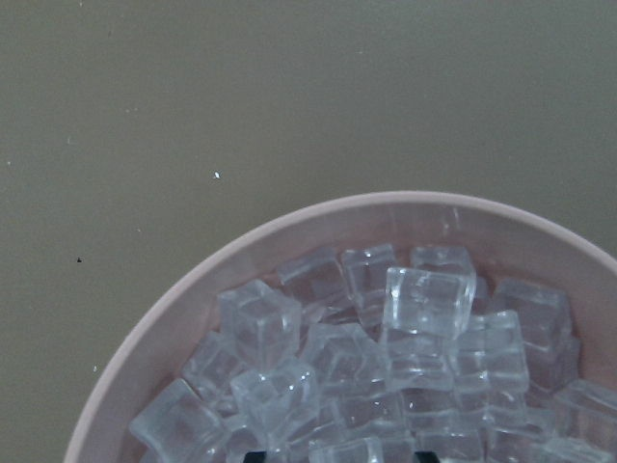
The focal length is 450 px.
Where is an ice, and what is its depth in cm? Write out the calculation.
Position in the image: (260, 318)
Opposite edges: (241, 287), (285, 358)
Apparent span = √((285 - 241)² + (358 - 287)²) = 84 px
Physical span ≈ 2.9 cm
Distance = focal length · physical span / apparent span = 450 · 2.9 / 84 = 15.5 cm
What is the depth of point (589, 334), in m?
0.16
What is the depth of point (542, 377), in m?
0.16
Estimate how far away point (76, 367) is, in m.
0.22
